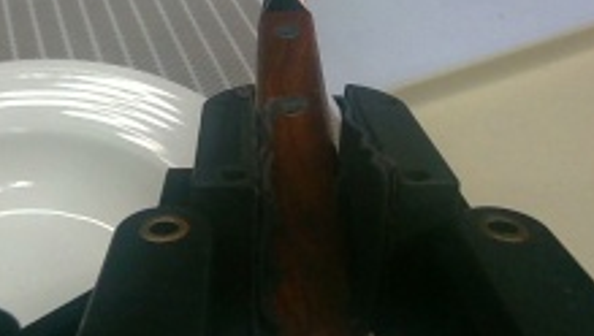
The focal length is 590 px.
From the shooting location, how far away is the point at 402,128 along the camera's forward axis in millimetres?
92

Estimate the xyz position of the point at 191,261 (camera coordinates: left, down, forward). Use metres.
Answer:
(0.012, 0.011, 0.068)

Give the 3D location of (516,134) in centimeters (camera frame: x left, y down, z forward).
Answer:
(-9.2, -1.5, 25.6)

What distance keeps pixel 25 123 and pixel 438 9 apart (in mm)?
211

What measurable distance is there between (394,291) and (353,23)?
236mm

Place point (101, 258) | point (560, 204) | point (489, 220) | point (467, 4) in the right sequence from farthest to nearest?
1. point (467, 4)
2. point (560, 204)
3. point (101, 258)
4. point (489, 220)

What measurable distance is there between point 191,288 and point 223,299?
1.9 cm

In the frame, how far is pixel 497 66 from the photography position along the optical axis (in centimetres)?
27.0

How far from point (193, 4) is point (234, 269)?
24.8 cm

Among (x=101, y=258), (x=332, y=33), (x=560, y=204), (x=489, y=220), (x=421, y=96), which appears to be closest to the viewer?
(x=489, y=220)

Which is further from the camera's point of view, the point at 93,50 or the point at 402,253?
the point at 93,50

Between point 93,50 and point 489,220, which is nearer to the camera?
point 489,220

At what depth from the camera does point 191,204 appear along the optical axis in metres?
0.08

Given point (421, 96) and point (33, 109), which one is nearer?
point (33, 109)

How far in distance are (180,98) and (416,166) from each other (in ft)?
0.48

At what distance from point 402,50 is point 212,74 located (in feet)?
0.31

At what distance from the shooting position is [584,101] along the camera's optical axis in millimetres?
270

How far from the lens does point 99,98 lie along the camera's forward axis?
216 mm

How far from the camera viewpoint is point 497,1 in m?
0.32

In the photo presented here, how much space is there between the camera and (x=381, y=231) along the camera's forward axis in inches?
3.16

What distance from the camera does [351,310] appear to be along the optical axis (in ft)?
0.28

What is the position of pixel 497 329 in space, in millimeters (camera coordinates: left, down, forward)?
(-20, 16, 62)

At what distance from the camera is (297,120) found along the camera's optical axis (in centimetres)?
12.2
